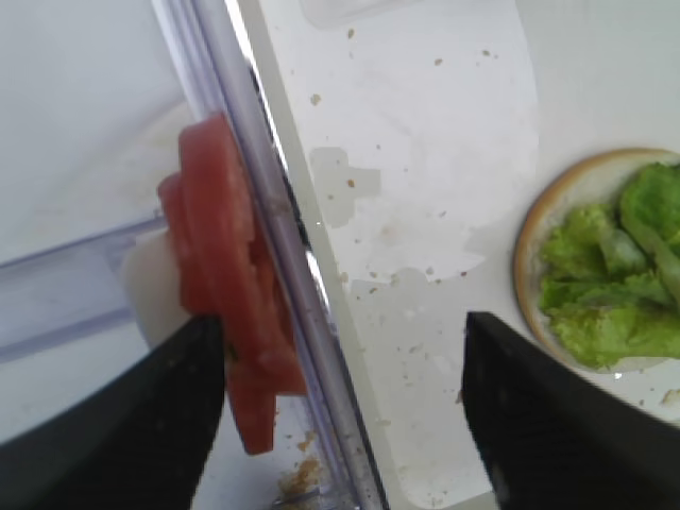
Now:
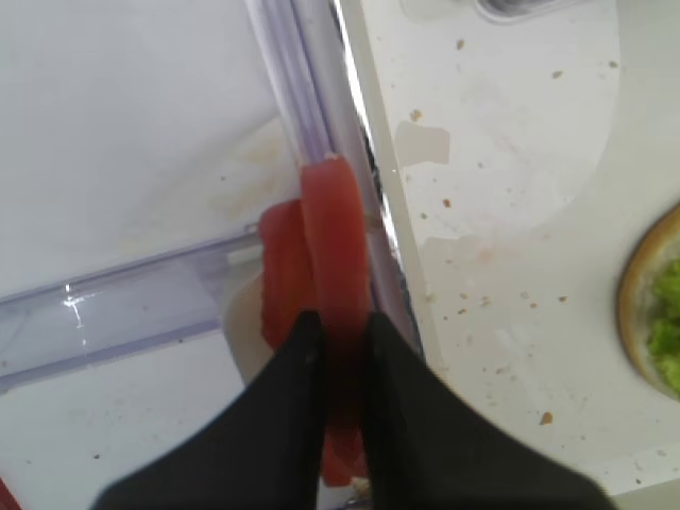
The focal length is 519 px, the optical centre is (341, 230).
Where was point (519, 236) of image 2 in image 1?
[419, 214]
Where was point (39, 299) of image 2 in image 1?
out of view
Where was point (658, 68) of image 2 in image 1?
[524, 57]
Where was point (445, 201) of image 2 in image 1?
[349, 181]
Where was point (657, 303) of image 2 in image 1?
[545, 268]
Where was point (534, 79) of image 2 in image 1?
[419, 66]
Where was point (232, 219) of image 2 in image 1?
[141, 204]
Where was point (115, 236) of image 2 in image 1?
[18, 224]
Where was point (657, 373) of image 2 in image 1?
[553, 337]
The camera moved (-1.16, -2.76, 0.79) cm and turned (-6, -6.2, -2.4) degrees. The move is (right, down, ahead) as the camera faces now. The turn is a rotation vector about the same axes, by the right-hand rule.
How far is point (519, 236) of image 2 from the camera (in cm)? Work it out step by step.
Match in image 1: (419, 214)
Lens distortion: small
Corrected for the turn = (419, 214) rotated by (6, 6.2, 2.4) degrees = (480, 163)
Shift in y = 163 - 236 = -73 px
Pixels from centre = 163 - 230 = -67 px
Depth = (focal length * move down - pixels from centre * move ahead) / shift = (519 * (-2.76) - (-67) * 0.79) / (-73) = (-1432.44 - (-52.93)) / (-73) = -1379.51 / (-73) = 18.9 cm
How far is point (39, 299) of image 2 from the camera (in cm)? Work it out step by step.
Match in image 1: out of view, so can't triangulate
Estimated depth ~ 18.8 cm
